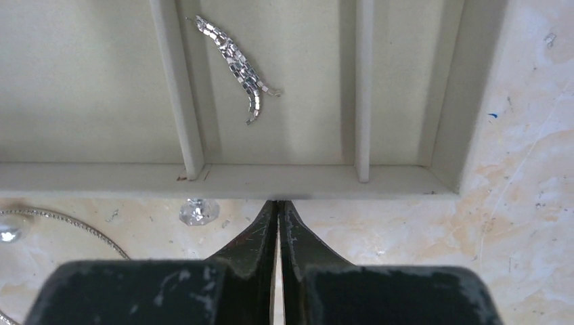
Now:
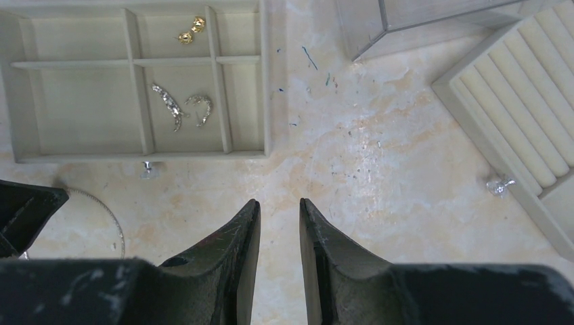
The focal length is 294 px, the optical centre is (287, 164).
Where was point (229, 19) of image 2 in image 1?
out of view
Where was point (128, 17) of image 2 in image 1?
out of view
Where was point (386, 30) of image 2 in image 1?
out of view
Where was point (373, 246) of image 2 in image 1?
[565, 310]
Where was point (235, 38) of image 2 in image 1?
out of view
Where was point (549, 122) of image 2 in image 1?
out of view
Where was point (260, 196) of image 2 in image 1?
[395, 238]
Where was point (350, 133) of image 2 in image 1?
out of view
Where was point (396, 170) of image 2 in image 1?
out of view
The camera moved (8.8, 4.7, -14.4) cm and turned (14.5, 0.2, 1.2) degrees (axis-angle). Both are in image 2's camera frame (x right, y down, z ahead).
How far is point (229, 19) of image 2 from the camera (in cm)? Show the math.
In image 1: out of view, so can't triangulate
Depth: about 26.1 cm
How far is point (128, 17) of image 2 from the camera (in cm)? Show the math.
In image 1: out of view, so can't triangulate
Depth: about 25.1 cm
